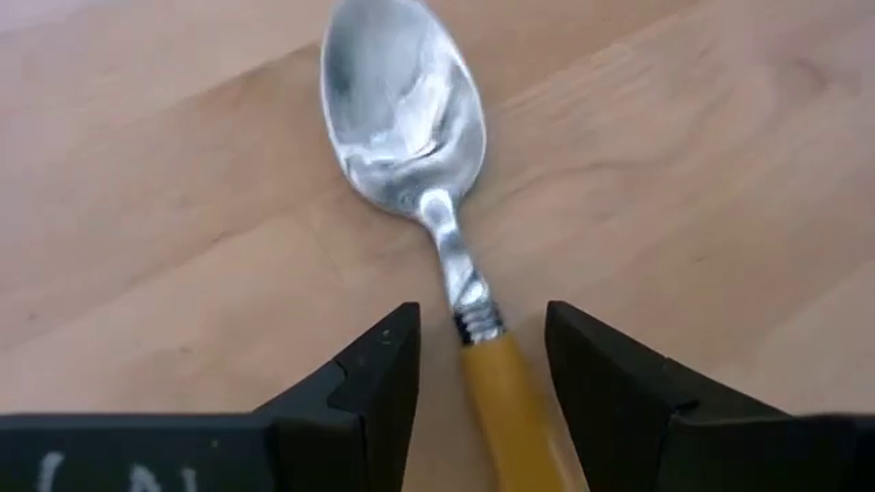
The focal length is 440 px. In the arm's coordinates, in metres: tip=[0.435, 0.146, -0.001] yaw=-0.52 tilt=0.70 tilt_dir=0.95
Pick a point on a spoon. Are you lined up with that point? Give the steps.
Spoon: pixel (417, 130)
Where the gripper would land if lowered straight down: (482, 327)
Error right in the image ≈ -0.016 m
Error up in the image ≈ 0.051 m
Image right, in the arm's axes = (cos(yaw), sin(yaw)) = (cos(-0.52), sin(-0.52)) = (0.868, -0.497)
Image up, in the arm's axes = (-sin(yaw), cos(yaw)) = (0.497, 0.868)
Move = error right · image right + error up · image up = -0.016 · (0.868, -0.497) + 0.051 · (0.497, 0.868) = (0.011, 0.052) m
New position = tip + move = (0.435, 0.146) + (0.011, 0.052) = (0.446, 0.198) m
Distance to move = √(0.011² + 0.052²) = 0.053 m
Lined up (within 0.02 m)? 0.053 ≥ 0.02, so no
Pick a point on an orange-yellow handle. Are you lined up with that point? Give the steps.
Orange-yellow handle: pixel (505, 398)
Where the gripper would land if lowered straight down: (482, 327)
Error right in the image ≈ 0.004 m
Error up in the image ≈ -0.017 m
Image right, in the arm's axes = (cos(yaw), sin(yaw)) = (cos(-0.52), sin(-0.52)) = (0.868, -0.497)
Image up, in the arm's axes = (-sin(yaw), cos(yaw)) = (0.497, 0.868)
Move = error right · image right + error up · image up = 0.004 · (0.868, -0.497) + (-0.017) · (0.497, 0.868) = (-0.005, -0.017) m
New position = tip + move = (0.435, 0.146) + (-0.005, -0.017) = (0.430, 0.129) m
Distance to move = √((-0.005)² + (-0.017)²) = 0.018 m
Lined up (within 0.02 m)? 0.018 < 0.02, so yes
